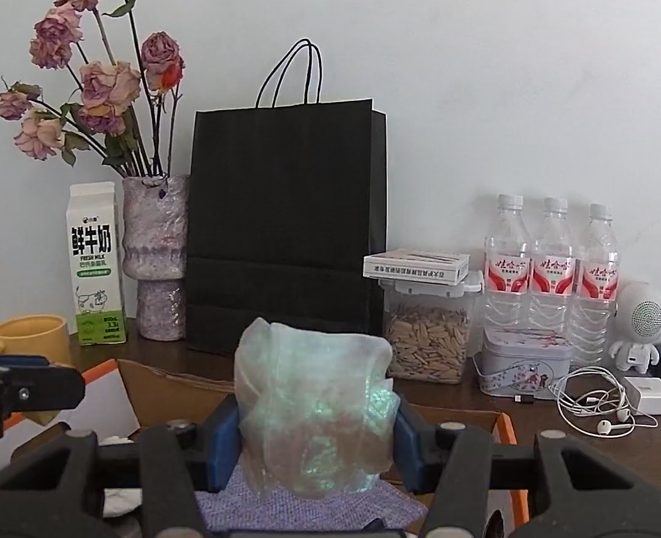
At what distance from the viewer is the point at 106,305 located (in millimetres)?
593

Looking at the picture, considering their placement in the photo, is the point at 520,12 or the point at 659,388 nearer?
the point at 659,388

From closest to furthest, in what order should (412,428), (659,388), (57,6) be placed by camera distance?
(412,428) → (659,388) → (57,6)

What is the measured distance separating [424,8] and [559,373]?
0.503 m

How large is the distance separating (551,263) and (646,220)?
168 mm

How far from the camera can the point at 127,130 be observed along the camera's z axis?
54.7cm

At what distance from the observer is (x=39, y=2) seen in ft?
2.473

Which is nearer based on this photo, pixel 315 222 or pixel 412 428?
pixel 412 428

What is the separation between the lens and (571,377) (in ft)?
1.637

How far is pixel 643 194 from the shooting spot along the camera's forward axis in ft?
1.682

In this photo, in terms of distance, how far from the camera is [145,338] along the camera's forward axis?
63.8 centimetres

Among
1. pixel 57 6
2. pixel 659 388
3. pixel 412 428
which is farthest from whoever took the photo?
pixel 57 6

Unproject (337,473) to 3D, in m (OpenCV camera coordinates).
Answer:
(0.002, 0.055, 0.115)

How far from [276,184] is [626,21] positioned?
548 mm

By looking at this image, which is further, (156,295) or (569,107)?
(156,295)

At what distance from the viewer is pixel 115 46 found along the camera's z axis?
2.283 feet

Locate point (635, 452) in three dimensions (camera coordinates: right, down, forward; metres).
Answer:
(0.292, 0.167, 0.339)

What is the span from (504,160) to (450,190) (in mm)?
84

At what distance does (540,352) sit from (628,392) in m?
0.125

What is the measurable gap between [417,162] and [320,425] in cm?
53.1

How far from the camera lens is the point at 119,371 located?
364 mm

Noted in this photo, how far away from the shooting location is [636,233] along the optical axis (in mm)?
523

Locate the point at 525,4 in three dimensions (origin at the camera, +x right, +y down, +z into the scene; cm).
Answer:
(27.1, -37.0, 52.0)
